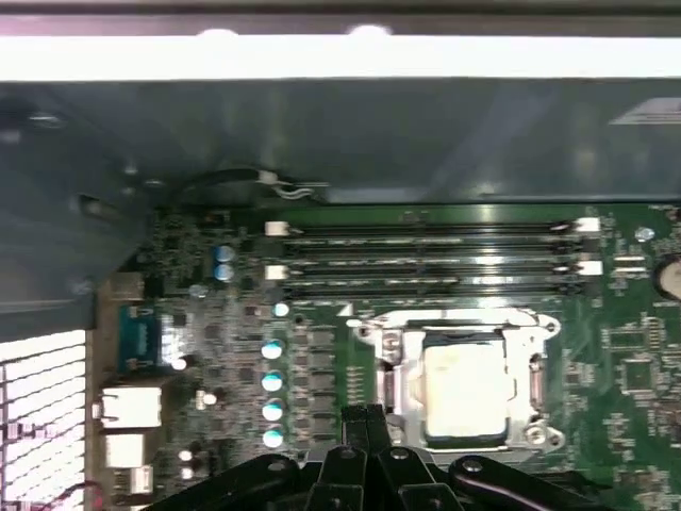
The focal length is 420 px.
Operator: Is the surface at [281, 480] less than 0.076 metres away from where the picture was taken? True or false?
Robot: false
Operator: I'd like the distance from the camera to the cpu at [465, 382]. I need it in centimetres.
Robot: 20.1 centimetres
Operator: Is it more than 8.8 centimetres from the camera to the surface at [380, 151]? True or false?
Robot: true
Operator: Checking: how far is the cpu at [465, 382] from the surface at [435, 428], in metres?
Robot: 0.026 metres
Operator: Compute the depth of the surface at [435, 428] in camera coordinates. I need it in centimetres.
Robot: 20.0 centimetres
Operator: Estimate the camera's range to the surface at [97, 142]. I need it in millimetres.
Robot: 117 millimetres
